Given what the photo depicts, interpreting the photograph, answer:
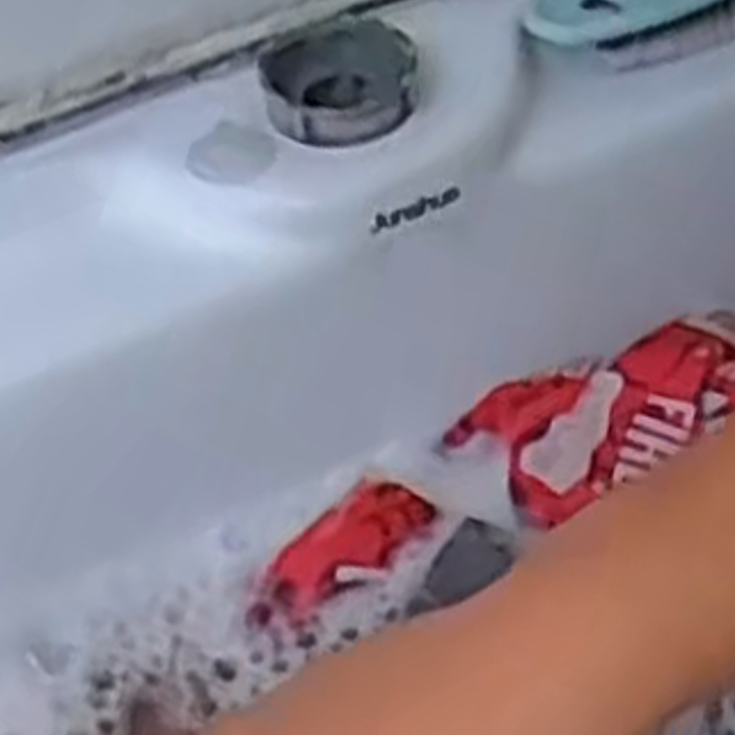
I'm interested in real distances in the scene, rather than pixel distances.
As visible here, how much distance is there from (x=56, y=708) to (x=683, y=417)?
212mm

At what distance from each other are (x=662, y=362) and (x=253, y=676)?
0.547 feet

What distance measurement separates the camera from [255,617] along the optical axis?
0.545 m

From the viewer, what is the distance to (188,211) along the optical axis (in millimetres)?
532

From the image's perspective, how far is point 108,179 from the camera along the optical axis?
1.755 ft

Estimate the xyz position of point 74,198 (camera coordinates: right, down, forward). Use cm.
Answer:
(-9.3, -5.4, 54.0)

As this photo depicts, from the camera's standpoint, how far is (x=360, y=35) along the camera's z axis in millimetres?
559

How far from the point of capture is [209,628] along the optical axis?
1.794 ft

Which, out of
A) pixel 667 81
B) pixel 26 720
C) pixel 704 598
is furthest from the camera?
pixel 667 81

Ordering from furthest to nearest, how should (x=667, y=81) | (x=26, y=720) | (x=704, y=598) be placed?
1. (x=667, y=81)
2. (x=26, y=720)
3. (x=704, y=598)

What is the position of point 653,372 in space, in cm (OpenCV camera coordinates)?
(9.4, 0.1, 56.1)

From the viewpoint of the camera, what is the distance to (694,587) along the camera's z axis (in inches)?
14.34

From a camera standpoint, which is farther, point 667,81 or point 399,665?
point 667,81

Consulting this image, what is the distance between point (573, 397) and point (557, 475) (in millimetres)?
28

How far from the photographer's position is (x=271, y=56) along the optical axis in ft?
1.802

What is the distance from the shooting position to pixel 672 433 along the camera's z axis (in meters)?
0.542

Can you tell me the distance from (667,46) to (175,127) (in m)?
0.173

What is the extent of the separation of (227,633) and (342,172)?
0.488 feet

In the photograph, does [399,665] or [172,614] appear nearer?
[399,665]

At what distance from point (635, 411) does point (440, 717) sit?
0.637ft

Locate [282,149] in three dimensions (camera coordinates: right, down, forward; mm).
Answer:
(-27, -69, 540)

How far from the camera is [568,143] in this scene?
573mm
